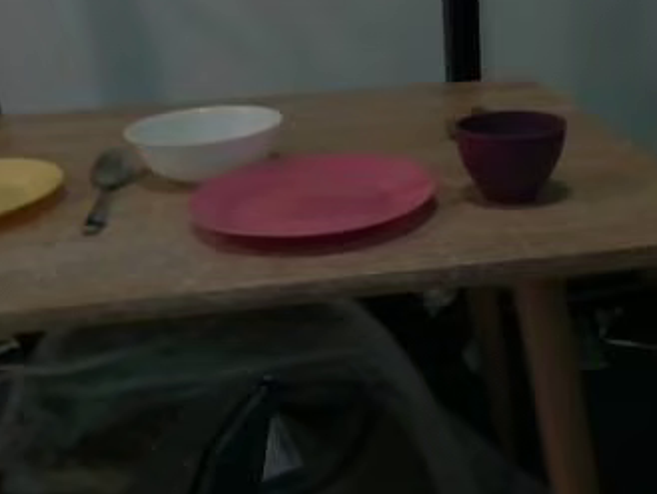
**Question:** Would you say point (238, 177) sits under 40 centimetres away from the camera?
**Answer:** Nope

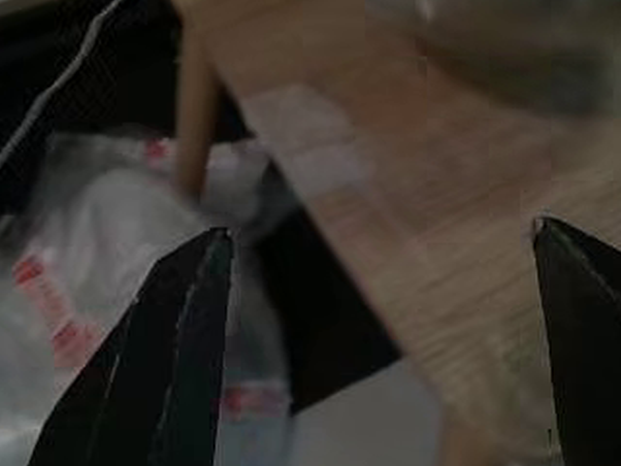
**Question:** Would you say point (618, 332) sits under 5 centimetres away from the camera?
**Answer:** Nope

